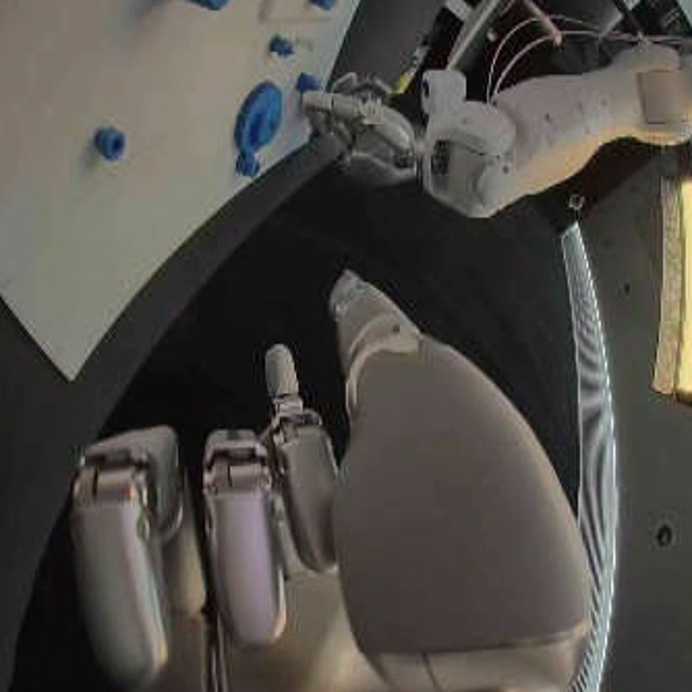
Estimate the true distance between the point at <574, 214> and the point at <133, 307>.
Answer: 314.7 cm
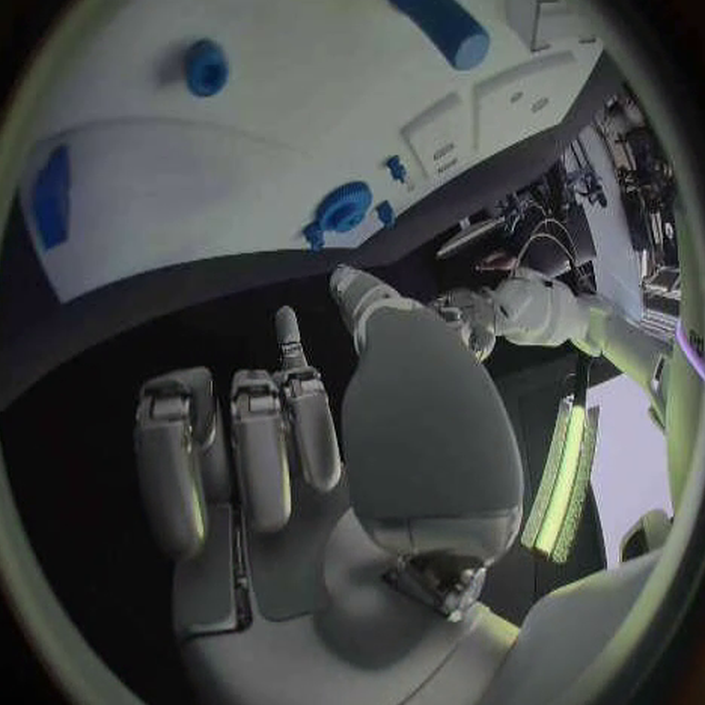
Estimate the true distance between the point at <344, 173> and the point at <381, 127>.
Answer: 4.8 cm
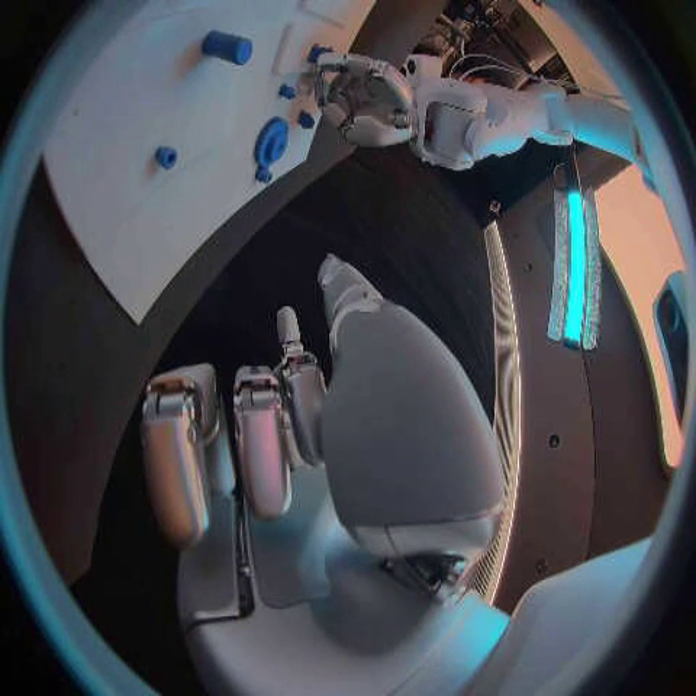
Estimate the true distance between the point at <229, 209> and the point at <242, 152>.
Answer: 7.3 cm
